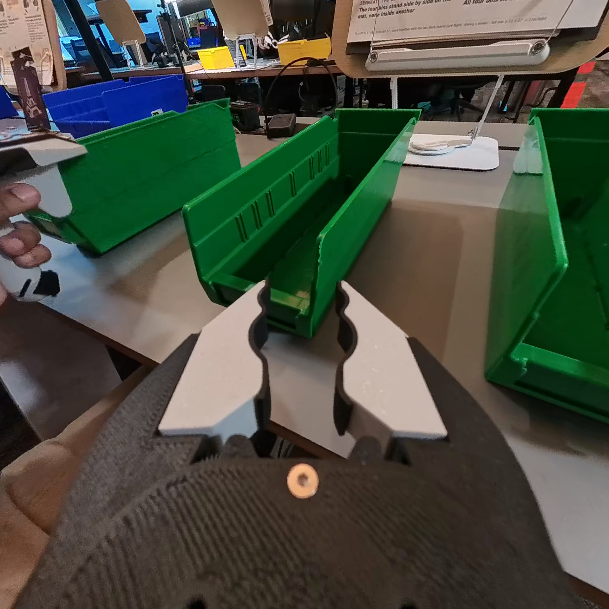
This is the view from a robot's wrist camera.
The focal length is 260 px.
What distance separates the spot at (545, 315) from the spot at (601, 216), in m?
0.149m
Compute the depth of the spot at (331, 400) in camera coordinates. I need it in m.
0.180m
Give me the depth of the spot at (514, 236). I need it in m.
0.201m
Compared with the spot at (601, 216), is the spot at (7, 507) closer to the camera? Yes or no?
Yes
Along the optical axis, what's the offset from the spot at (545, 315) to the spot at (526, 136), in m?
0.047m
What's the camera's distance to the spot at (128, 302), in m?
0.262m
